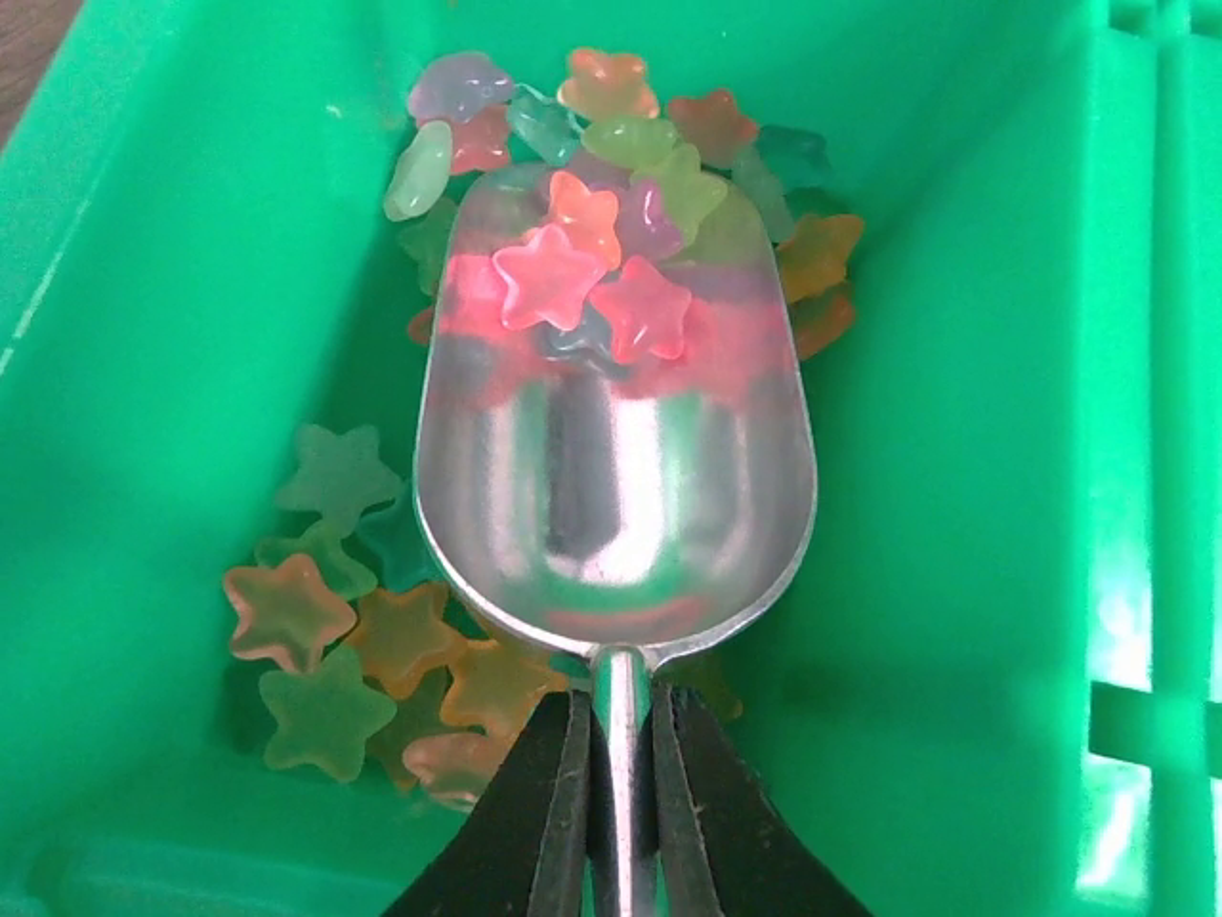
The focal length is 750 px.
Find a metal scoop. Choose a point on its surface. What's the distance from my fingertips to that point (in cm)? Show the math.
Where the fingertips would meet: pixel (623, 738), depth ~ 9.5 cm
Metal scoop: pixel (613, 507), depth ~ 10.9 cm
Forward = object depth - fingertip depth = 10.9 - 9.5 = 1.4 cm
Right of the fingertips ~ -0.1 cm
Down from the fingertips ~ -2.9 cm
Straight-line distance = sqrt(forward**2 + right**2 + down**2) = sqrt(1.4**2 + (-0.1)**2 + (-2.9)**2) = 3.2 cm
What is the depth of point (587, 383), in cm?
12.2
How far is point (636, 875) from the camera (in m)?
0.075
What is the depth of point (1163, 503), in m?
0.082
